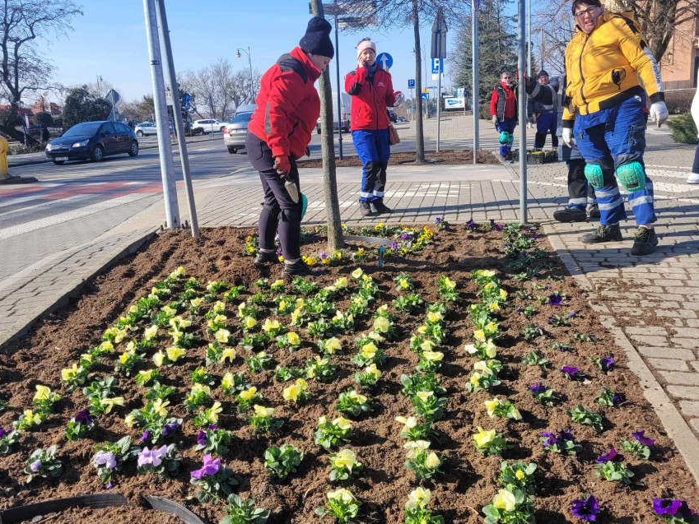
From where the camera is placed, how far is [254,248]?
5.77m

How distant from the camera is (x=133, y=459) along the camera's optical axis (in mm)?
2611

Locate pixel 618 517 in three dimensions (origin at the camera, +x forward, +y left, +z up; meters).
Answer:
(2.10, -0.91, -0.86)

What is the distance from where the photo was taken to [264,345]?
145 inches

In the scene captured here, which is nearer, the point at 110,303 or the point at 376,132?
the point at 110,303

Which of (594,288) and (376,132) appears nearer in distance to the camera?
(594,288)

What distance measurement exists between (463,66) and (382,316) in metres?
65.7

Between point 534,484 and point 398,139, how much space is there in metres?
6.01

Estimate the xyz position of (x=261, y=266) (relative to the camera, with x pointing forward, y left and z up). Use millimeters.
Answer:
(5214, 752, -34)

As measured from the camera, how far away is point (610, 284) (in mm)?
4520

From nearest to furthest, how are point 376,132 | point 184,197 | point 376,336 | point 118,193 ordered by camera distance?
point 376,336 < point 376,132 < point 184,197 < point 118,193

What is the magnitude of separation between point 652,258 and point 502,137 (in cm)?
953

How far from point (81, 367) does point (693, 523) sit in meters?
3.04

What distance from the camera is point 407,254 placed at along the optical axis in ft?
17.8

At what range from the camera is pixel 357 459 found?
250 centimetres

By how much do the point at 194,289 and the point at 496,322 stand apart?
2.39 m

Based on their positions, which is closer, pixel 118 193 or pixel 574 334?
pixel 574 334

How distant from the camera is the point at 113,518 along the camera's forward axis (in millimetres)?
2253

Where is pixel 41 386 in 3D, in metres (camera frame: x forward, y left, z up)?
(3.21, 1.62, -0.65)

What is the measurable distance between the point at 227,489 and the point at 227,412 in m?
0.63

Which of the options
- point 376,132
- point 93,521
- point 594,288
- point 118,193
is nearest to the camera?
point 93,521

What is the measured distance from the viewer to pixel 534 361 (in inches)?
126

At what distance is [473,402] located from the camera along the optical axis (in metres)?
2.90
